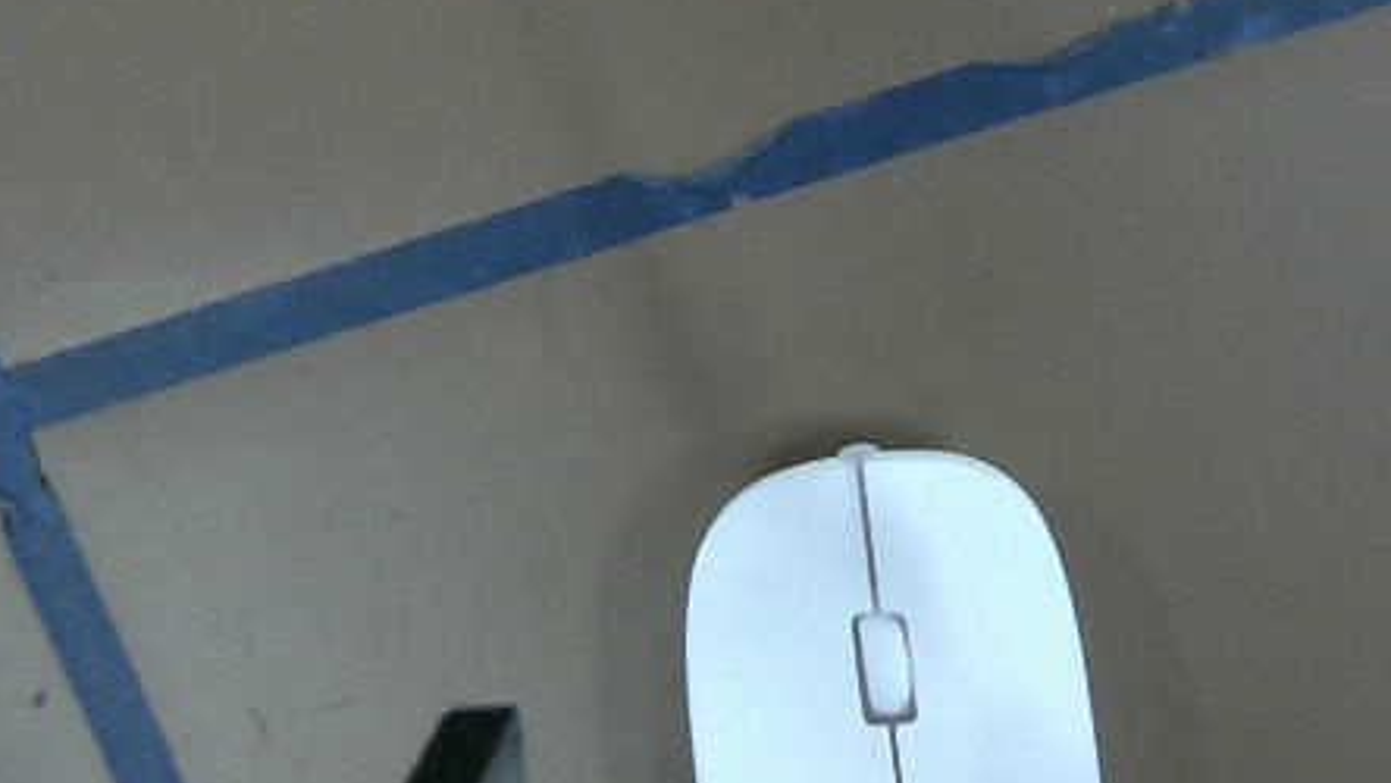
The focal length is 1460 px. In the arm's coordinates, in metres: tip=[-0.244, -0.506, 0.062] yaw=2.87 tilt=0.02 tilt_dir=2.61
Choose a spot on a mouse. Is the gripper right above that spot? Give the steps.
Mouse: pixel (894, 753)
Where the gripper would land: (928, 580)
Gap right in the picture ≈ -0.005 m
Gap up in the picture ≈ -0.023 m
Picture right, in the arm's axes = (cos(yaw), sin(yaw)) = (cos(2.87), sin(2.87)) = (-0.963, 0.268)
Picture up, in the arm's axes = (-sin(yaw), cos(yaw)) = (-0.268, -0.963)
Move = gap right · picture right + gap up · picture up = -0.005 · (-0.963, 0.268) + (-0.023) · (-0.268, -0.963) = (0.011, 0.021) m
Target = tip + move = (-0.244, -0.506) + (0.011, 0.021) = (-0.233, -0.485) m
Length of the move = √(0.011² + 0.021²) = 0.024 m
Lined up (within 0.02 m)? 0.024 ≥ 0.02, so no
